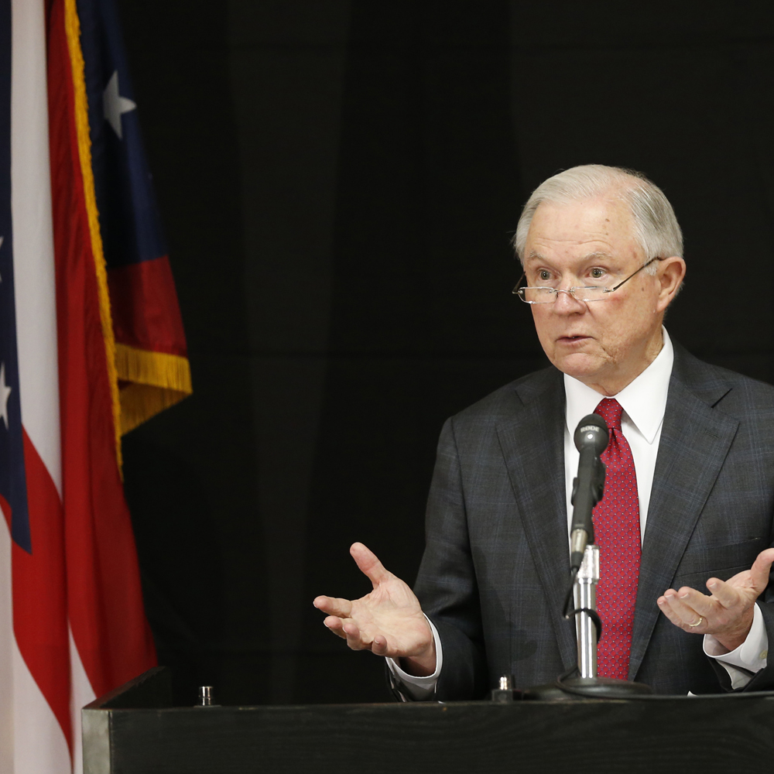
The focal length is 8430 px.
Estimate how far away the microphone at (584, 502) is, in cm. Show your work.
Opposite edges: (582, 417), (578, 570)
Real span across the view ≈ 15.9 cm
Span in the image = √((582 − 578)² + (570 − 417)²) = 153 px
Distance from the camera = focal length × real span ÷ span in the image = 8430 × 15.9 ÷ 153 = 876.1 cm
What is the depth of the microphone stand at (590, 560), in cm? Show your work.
Opposite edges: (583, 417), (596, 697)
Real span across the view ≈ 29.1 cm
Span in the image = √((596 − 583)² + (697 − 417)²) = 280 px
Distance from the camera = focal length × real span ÷ span in the image = 8430 × 29.1 ÷ 280 = 876.1 cm
